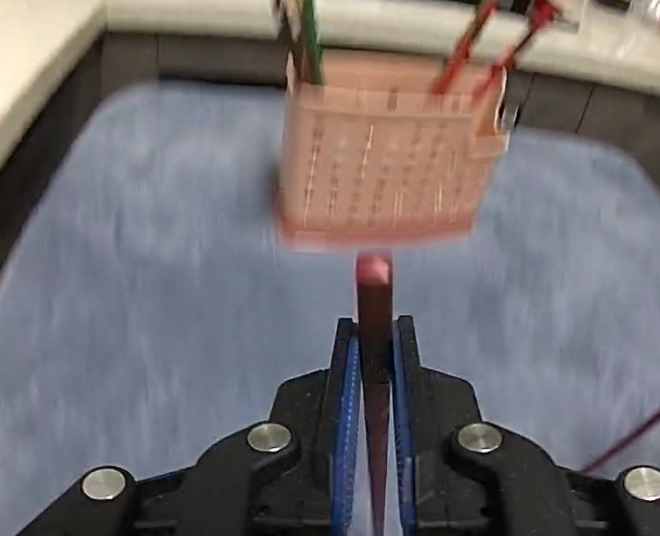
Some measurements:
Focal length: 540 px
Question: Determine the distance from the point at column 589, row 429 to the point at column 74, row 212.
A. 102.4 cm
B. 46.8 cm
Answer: B. 46.8 cm

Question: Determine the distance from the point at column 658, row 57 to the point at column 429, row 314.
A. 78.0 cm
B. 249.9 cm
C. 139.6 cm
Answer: A. 78.0 cm

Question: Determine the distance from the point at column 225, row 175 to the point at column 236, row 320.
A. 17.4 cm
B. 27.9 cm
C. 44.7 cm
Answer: A. 17.4 cm

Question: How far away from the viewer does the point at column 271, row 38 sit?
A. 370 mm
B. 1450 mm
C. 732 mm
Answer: C. 732 mm

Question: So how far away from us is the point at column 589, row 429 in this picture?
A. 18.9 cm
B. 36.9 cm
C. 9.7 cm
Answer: B. 36.9 cm

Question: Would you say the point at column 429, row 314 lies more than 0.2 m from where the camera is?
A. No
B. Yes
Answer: B. Yes

